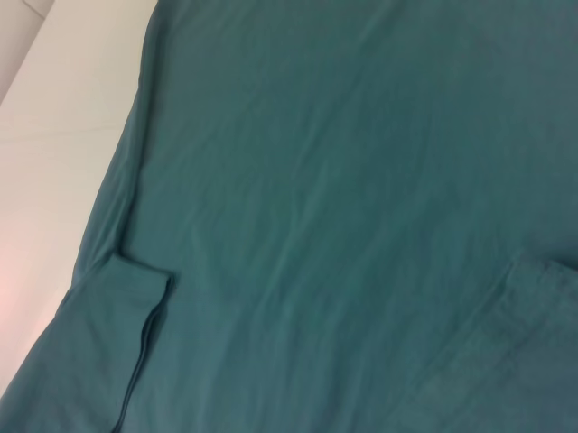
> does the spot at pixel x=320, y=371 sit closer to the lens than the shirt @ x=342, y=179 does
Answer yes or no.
Yes.
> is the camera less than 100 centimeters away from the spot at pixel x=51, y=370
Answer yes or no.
Yes.
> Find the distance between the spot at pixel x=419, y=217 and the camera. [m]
0.328 meters.
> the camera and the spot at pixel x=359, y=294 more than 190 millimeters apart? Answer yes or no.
Yes.
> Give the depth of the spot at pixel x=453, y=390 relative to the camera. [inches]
10.8 inches.
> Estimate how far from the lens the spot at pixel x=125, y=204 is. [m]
0.490 meters.
